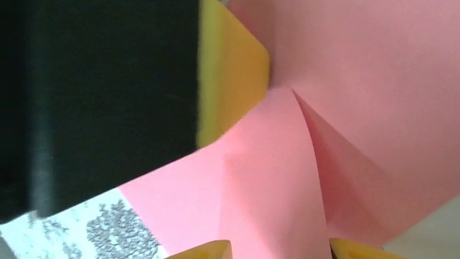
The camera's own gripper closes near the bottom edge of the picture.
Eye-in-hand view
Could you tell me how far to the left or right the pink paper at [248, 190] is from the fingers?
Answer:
10 millimetres left
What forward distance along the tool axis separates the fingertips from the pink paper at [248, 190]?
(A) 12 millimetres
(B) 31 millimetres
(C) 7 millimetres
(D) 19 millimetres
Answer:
(B)
